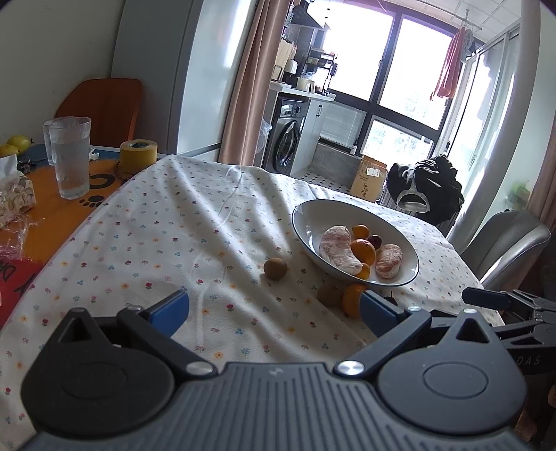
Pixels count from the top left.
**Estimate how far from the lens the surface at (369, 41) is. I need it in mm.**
About 2113 mm.

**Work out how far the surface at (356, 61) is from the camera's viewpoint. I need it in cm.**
About 230.1 cm.

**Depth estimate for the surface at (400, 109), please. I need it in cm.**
About 231.4 cm.

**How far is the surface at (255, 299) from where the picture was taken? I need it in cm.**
About 26.9 cm.

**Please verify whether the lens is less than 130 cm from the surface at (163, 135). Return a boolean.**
True

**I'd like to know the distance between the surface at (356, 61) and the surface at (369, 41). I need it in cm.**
About 29.7 cm.

